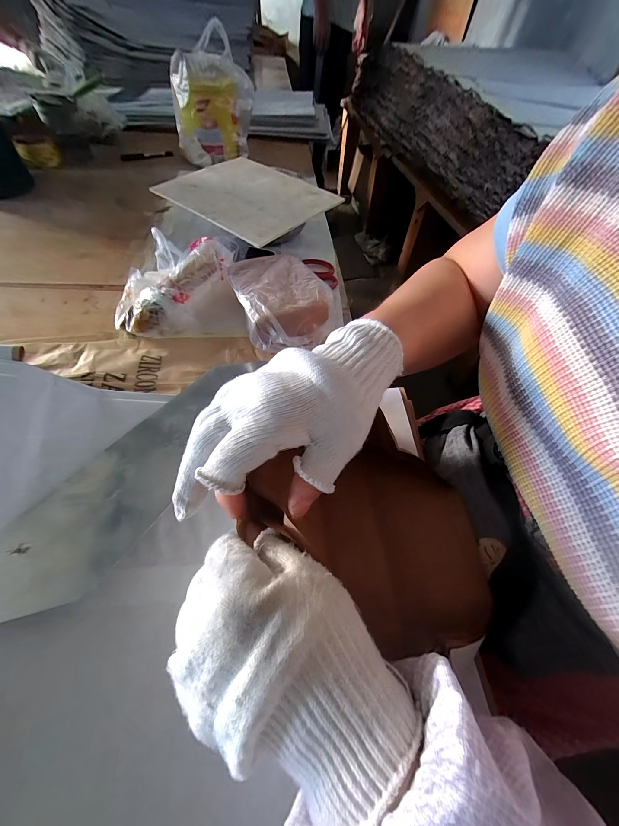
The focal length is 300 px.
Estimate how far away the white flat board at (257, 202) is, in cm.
57.8
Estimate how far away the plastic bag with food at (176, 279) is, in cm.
47.2
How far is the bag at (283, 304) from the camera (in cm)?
46.7
